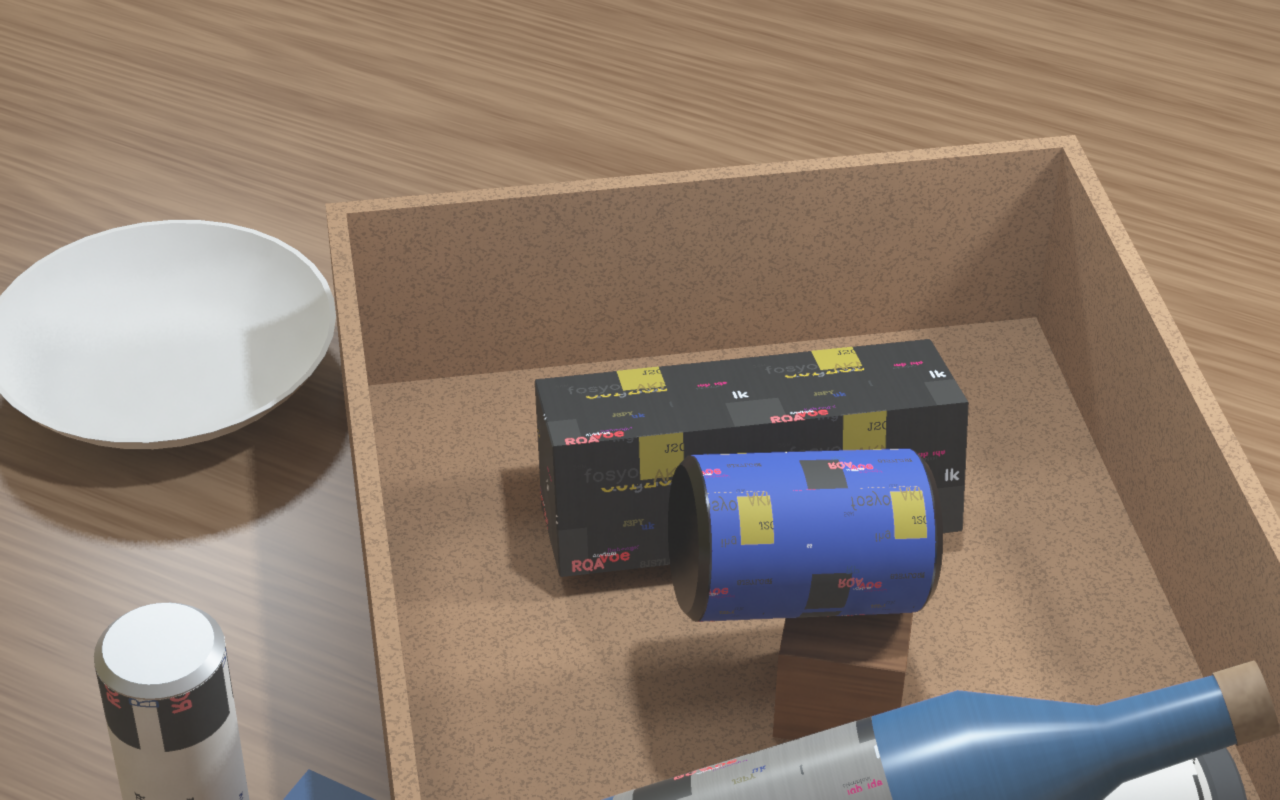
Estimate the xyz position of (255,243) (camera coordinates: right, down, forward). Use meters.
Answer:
(-0.216, -0.088, 1.331)

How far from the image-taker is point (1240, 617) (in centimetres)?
107.7

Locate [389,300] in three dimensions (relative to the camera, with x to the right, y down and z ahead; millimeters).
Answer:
(-132, -53, 1249)

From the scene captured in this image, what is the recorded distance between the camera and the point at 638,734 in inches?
43.38

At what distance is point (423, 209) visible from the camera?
1214 millimetres

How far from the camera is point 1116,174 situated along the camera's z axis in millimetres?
1444

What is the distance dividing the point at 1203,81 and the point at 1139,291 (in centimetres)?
40.4

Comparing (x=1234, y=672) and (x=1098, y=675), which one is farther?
(x=1098, y=675)

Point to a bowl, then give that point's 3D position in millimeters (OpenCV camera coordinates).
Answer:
(162,333), at (-266, -37, 1315)

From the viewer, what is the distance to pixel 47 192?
1.419m

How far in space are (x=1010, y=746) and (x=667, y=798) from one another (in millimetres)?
138

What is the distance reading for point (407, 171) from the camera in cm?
143.9

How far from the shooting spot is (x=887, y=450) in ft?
3.492

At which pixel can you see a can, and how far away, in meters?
(804, 534), 1.024 meters

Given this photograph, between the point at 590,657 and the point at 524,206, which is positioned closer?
the point at 590,657

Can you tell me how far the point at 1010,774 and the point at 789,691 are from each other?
18.1 cm

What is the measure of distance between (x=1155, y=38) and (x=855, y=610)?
655 mm

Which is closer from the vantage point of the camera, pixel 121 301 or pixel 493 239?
pixel 493 239

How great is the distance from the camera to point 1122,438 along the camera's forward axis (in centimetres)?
121.2
